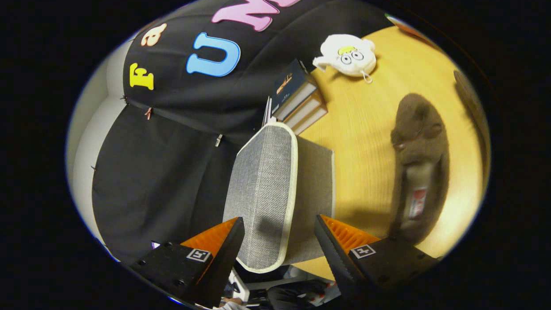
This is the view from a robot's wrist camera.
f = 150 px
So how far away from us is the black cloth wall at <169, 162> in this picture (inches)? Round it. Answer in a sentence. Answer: The black cloth wall at <169, 162> lies at roughly 34 inches from the camera.
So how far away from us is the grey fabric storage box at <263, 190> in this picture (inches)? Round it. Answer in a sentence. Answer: The grey fabric storage box at <263, 190> lies at roughly 7 inches from the camera.
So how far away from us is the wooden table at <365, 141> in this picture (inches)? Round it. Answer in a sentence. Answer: The wooden table at <365, 141> lies at roughly 10 inches from the camera.
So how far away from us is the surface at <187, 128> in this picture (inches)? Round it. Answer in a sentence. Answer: The surface at <187, 128> lies at roughly 40 inches from the camera.
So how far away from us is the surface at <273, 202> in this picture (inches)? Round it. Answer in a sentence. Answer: The surface at <273, 202> lies at roughly 7 inches from the camera.
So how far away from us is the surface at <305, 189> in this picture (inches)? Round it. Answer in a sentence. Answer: The surface at <305, 189> lies at roughly 9 inches from the camera.
